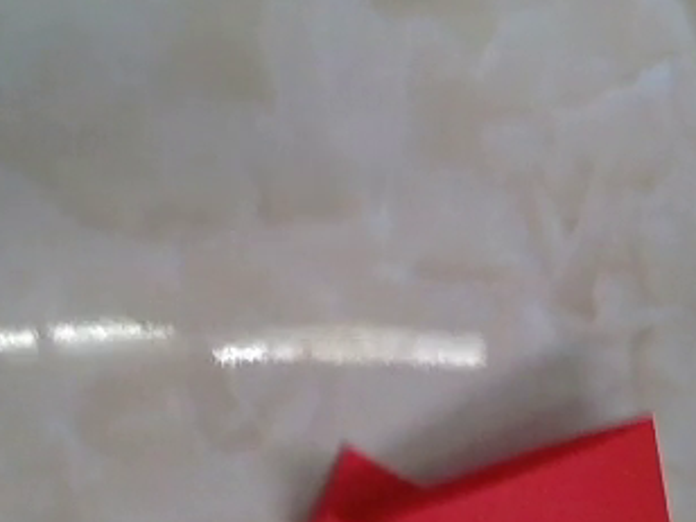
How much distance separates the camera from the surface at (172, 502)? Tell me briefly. Approximately 169 millimetres.
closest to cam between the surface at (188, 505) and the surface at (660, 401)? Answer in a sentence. The closer one is the surface at (188, 505).
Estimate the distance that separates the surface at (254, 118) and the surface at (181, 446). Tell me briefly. Approximately 65 millimetres.
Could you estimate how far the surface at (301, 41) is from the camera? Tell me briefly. About 180 millimetres.
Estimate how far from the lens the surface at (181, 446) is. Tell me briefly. Estimated at 170 millimetres.
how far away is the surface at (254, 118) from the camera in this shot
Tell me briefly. Somewhere near 176 millimetres.
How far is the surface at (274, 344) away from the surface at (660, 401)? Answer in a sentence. That's roughly 104 millimetres.
